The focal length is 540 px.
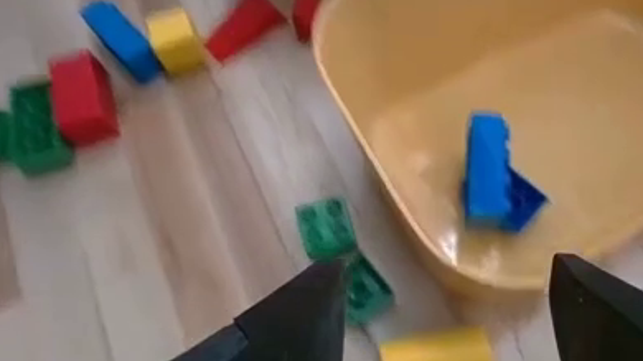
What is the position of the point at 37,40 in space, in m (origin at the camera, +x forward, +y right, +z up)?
(0.460, -0.224, 0.112)

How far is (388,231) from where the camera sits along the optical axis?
0.349 metres

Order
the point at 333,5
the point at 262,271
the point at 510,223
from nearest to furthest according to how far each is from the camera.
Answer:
the point at 333,5, the point at 510,223, the point at 262,271

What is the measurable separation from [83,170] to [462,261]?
272mm

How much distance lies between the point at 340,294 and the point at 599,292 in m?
0.046

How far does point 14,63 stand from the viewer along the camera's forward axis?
45.3 centimetres

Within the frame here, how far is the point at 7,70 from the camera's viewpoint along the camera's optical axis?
1.480ft

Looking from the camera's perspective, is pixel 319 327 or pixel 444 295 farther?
pixel 444 295

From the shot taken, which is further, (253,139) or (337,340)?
(253,139)

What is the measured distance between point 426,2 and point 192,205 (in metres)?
0.204

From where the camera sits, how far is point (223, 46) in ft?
1.396

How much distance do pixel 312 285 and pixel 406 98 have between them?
0.304m

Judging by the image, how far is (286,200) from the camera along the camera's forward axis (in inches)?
14.56

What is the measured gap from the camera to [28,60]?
0.452 metres

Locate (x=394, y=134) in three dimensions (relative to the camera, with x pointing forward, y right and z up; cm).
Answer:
(37.4, 5.3, 3.2)

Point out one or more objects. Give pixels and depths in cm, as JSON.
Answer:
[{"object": "yellow bin", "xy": [617, 88], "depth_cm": 36.4}]

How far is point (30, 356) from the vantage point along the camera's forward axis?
35.1 cm

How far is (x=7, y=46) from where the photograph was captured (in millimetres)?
461
